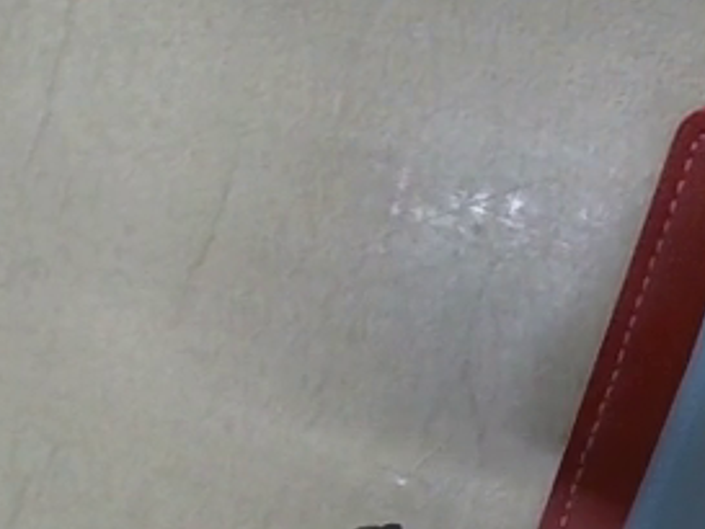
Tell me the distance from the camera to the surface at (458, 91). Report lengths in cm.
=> 16.0
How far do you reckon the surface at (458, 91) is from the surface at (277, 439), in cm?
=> 6.9
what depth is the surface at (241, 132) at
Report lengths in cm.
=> 17.9
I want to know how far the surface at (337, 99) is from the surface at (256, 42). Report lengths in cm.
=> 1.4
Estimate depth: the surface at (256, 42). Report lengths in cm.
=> 17.3
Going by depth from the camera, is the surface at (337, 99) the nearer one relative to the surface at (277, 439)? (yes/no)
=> yes
